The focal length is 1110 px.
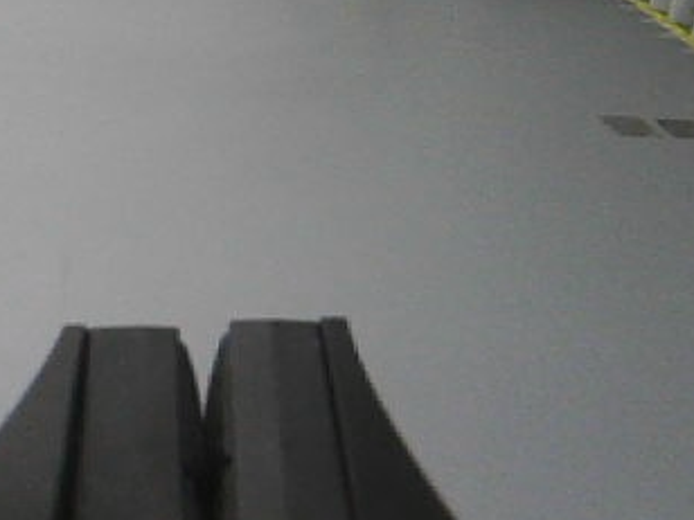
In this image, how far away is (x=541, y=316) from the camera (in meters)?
1.919

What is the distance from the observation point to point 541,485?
1.558 m

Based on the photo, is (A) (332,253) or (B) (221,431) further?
(A) (332,253)

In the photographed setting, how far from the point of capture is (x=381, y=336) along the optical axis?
5.881 ft

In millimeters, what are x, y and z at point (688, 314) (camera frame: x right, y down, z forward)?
(563, 83, 1998)

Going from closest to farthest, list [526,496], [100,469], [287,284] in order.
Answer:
[100,469] → [526,496] → [287,284]

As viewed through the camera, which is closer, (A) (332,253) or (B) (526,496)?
(B) (526,496)

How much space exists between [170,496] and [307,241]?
1904 millimetres

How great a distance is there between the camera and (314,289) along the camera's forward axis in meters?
1.879

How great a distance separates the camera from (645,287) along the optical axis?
80.84 inches

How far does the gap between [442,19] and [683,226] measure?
118.0cm

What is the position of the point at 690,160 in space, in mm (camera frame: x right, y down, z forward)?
(740, -223, 2554)

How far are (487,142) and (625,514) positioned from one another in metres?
1.111

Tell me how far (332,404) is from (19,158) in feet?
6.893

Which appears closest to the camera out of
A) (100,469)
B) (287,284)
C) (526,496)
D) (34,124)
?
(100,469)

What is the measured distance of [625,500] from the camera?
156.5 cm

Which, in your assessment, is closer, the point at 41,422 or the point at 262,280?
the point at 41,422

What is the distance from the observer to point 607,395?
1.756 metres

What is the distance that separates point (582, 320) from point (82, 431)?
1.857 m

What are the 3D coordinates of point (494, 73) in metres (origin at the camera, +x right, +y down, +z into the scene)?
(0.375, -0.479, 2.888)

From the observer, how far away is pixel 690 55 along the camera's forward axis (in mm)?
3191

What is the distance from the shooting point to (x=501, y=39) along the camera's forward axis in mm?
3114

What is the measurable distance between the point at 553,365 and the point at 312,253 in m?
0.441
